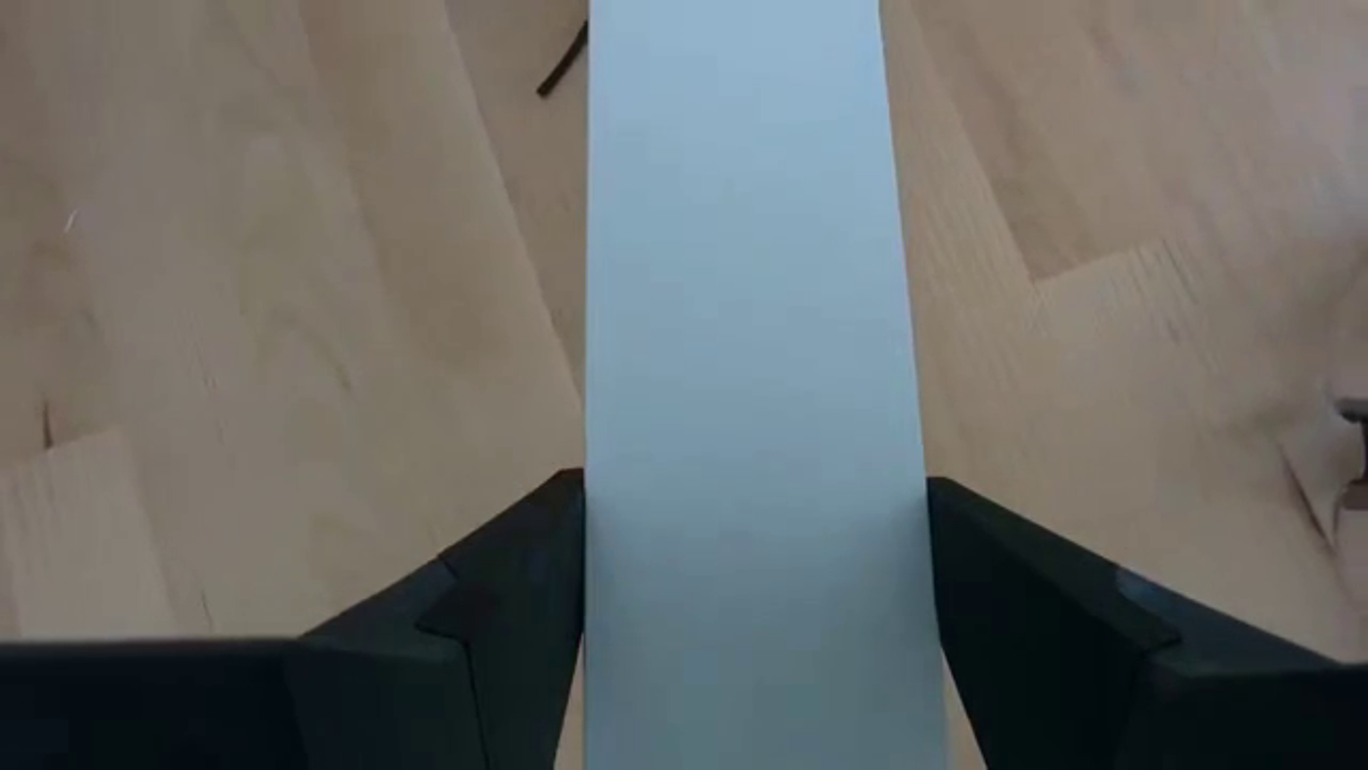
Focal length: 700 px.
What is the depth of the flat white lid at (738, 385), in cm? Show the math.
Physical size ≈ 5.1 cm
Endpoints: (586, 385), (915, 385)
Size in the image = 915 − 586 = 329 px
Depth = focal length × physical size / size in the image = 700 × 5.1 / 329 = 10.9 cm
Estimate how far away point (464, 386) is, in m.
0.210
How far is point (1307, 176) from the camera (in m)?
0.200
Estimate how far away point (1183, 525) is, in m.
0.190
